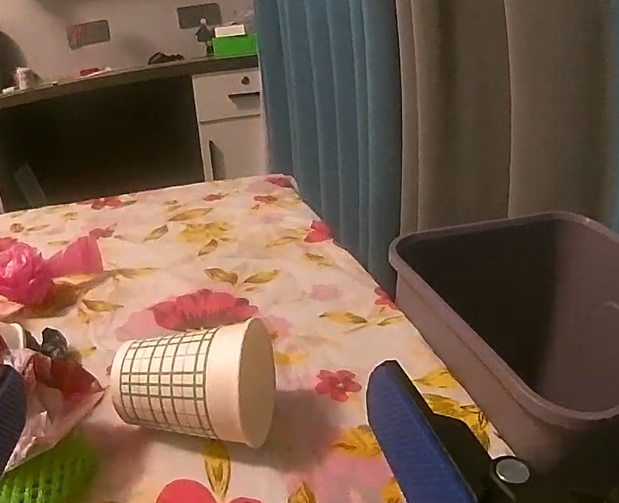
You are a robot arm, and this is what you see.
distance from camera to pixel (155, 22) ... 1.748 m
foreground pick, pixel (275, 106) vs pixel (500, 154) ... Pixel (500, 154)
direct distance pixel (275, 106)–pixel (443, 211) ... 0.881 m
straight-line distance pixel (500, 154) to pixel (155, 22) ... 1.695 m
depth of pixel (141, 233) ... 0.532 m
distance to pixel (147, 112) minus distance to pixel (443, 211) ... 0.918 m
pixel (320, 167) z distance from camera ... 1.028 m
